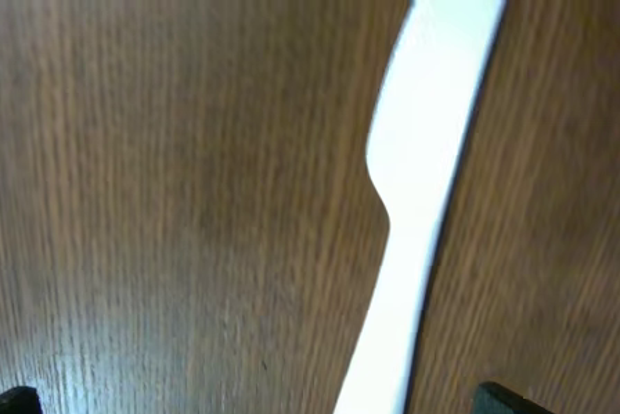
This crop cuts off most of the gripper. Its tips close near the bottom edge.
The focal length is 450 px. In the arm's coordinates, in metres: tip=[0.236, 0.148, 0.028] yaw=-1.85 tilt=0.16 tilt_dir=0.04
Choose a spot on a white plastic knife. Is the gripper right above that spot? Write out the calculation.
White plastic knife: at (446, 36)
Going straight down, the gripper lands at: (262, 324)
Offset right in the image ≈ 0.043 m
Offset up in the image ≈ 0.077 m
Image right, in the arm's axes = (cos(yaw), sin(yaw)) = (cos(-1.85), sin(-1.85)) = (-0.276, -0.961)
Image up, in the arm's axes = (-sin(yaw), cos(yaw)) = (0.961, -0.276)
Move = offset right × image right + offset up × image up = 0.043 × (-0.276, -0.961) + 0.077 × (0.961, -0.276) = (0.062, -0.063) m
New position = tip + move = (0.236, 0.148) + (0.062, -0.063) = (0.298, 0.085) m
Distance to move = √(0.062² + (-0.063)²) = 0.088 m
Lined up (within 0.02 m)? 0.088 ≥ 0.02, so no
